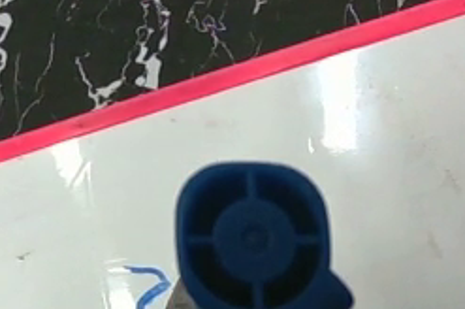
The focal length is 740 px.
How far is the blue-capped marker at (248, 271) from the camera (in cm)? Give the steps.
Physical span ≈ 1.2 cm
Edge pixels: (188, 289), (331, 247)
Span in the image = sqrt((331 - 188)^2 + (289 - 247)^2) = 149 px
Distance from the camera = focal length * physical span / span in the image = 740 * 1.2 / 149 = 6.0 cm
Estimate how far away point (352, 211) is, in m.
0.21
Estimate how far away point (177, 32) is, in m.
0.50
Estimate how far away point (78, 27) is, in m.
0.54
